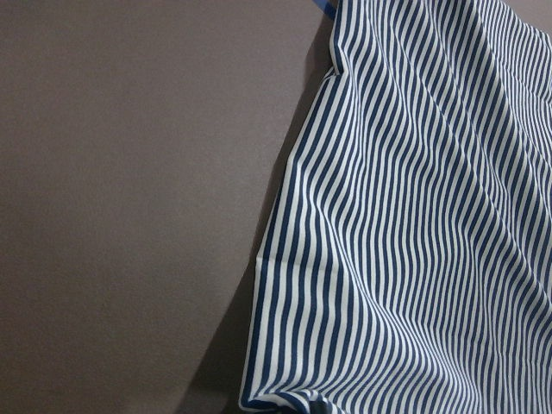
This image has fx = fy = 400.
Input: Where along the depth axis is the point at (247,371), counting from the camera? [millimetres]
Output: 177 mm or so.
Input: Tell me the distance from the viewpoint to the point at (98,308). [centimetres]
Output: About 15.3 cm.
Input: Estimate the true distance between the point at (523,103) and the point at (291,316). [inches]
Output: Estimated: 12.7 in.
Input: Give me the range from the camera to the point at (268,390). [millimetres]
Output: 175 mm.
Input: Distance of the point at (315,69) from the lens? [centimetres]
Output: Close to 23.8 cm.
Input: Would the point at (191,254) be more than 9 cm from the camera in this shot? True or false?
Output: True
